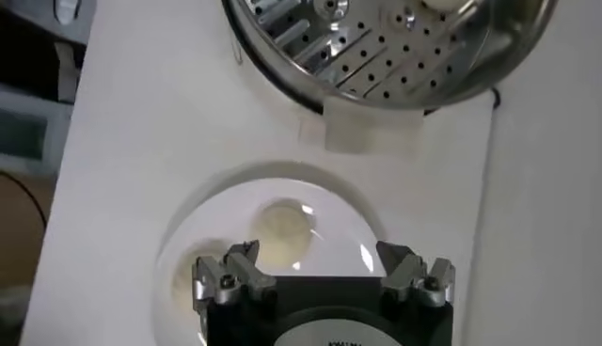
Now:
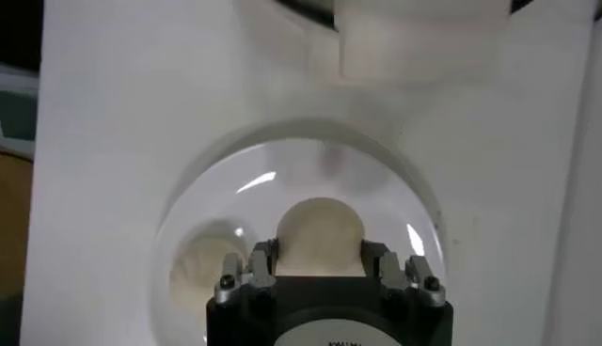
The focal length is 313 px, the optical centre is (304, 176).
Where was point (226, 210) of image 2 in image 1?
[220, 231]
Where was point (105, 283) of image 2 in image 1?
[110, 291]
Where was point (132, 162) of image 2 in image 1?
[142, 189]
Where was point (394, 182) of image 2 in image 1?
[351, 213]
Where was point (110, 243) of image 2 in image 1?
[117, 256]
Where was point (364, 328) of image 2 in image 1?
on the gripper
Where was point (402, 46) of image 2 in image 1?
[358, 135]
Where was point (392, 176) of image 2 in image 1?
[350, 208]
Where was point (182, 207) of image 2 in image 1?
[185, 227]
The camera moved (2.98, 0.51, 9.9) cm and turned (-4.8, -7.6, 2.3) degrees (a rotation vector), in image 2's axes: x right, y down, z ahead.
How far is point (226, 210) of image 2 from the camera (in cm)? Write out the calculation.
In image 1: (220, 231)
Lens distortion: small
Corrected for the turn = (220, 231) rotated by (4.8, 7.6, -2.3) degrees = (266, 206)
Parallax in x = 266 - 226 = 40 px
Pixels from centre = 266 - 304 = -38 px
Depth = (focal length · move right - pixels from centre · move ahead) / parallax = (313 · 2.98 - (-38) · 9.9) / 40 = (932.74 - (-376.2)) / 40 = 1308.94 / 40 = 32.7 cm
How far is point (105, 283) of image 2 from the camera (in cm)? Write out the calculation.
In image 1: (110, 291)
Lens distortion: small
Corrected for the turn = (110, 291) rotated by (4.8, 7.6, -2.3) degrees = (171, 262)
Parallax in x = 171 - 105 = 66 px
Pixels from centre = 171 - 304 = -133 px
Depth = (focal length · move right - pixels from centre · move ahead) / parallax = (313 · 2.98 - (-133) · 9.9) / 66 = (932.74 - (-1316.7)) / 66 = 2249.44 / 66 = 34.1 cm
